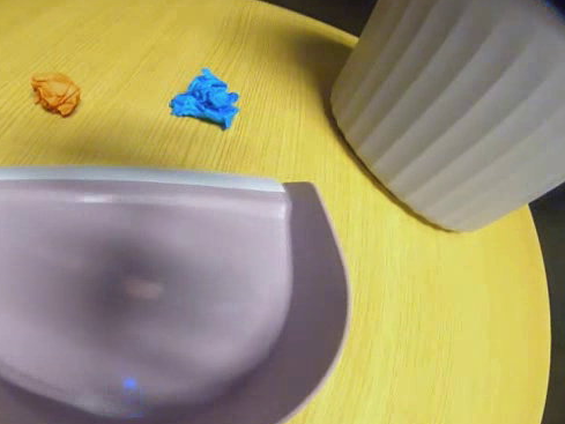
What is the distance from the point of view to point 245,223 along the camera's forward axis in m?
0.174

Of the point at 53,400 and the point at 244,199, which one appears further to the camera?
the point at 244,199

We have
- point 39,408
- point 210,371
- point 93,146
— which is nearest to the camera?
point 39,408

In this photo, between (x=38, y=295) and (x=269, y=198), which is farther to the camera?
(x=269, y=198)

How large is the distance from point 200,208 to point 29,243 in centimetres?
8.0

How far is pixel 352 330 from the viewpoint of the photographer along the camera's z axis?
21.7cm

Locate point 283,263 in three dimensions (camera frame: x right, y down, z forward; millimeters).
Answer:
(1, 27, 175)

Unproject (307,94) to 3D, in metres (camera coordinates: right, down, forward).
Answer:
(0.032, -0.119, 0.322)

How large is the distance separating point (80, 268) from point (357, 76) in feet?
0.805

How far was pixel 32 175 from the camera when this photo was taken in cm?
13.6

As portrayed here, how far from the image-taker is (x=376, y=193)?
288 millimetres

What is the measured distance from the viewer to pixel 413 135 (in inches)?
9.41

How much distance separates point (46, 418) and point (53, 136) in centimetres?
18.8

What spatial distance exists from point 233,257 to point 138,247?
1.73 inches

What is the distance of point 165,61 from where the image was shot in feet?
0.902

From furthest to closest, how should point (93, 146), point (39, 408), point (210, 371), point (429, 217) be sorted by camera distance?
point (429, 217) → point (93, 146) → point (210, 371) → point (39, 408)

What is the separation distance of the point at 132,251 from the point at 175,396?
7.5cm

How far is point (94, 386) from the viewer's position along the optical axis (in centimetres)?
11.9

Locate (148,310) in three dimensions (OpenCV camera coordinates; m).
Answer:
(-0.056, 0.048, 0.145)

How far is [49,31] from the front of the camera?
10.00 inches

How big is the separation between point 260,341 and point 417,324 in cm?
14.2

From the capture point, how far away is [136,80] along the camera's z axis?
25.1 centimetres

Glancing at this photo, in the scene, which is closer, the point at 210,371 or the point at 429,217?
the point at 210,371
